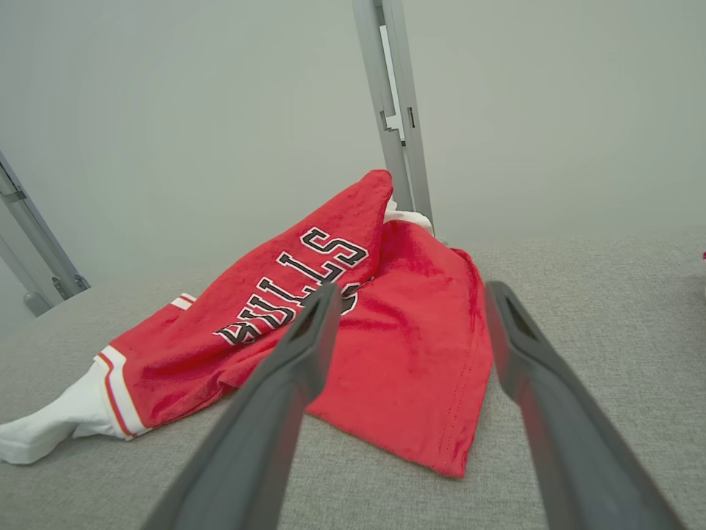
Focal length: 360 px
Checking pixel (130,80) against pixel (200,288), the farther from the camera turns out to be pixel (130,80).
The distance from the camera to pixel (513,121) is 0.60 m.
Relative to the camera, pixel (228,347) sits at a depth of 0.32 m.
